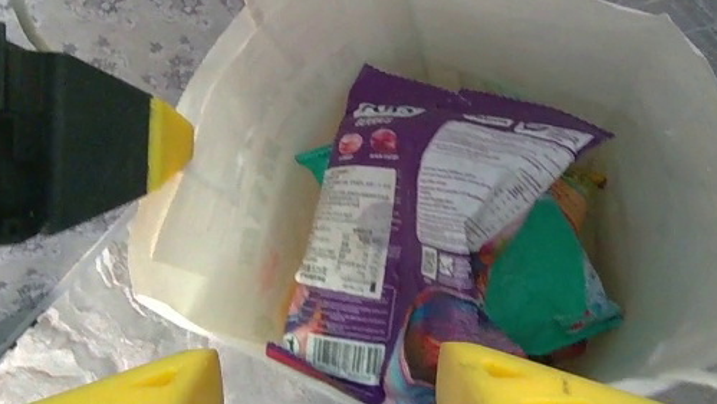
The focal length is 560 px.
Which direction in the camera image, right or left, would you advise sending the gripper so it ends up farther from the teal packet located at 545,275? left
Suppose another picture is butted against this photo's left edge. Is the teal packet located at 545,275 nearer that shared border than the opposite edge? no
